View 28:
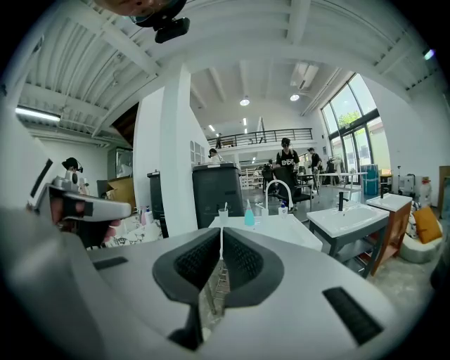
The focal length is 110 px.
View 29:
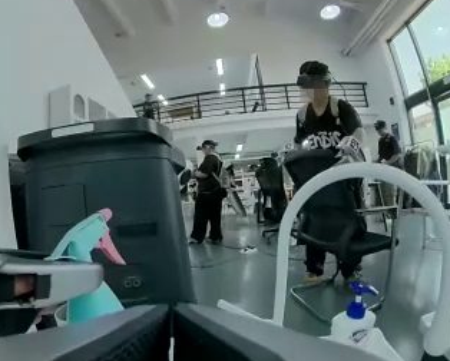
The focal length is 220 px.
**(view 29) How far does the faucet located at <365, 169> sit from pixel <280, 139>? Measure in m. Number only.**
5.82

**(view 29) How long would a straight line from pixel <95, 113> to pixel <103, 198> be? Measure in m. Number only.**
1.93

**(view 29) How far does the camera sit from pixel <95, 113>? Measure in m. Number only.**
2.00

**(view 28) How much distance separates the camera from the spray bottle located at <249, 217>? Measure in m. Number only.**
0.80

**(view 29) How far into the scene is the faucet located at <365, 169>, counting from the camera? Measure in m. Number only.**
0.21

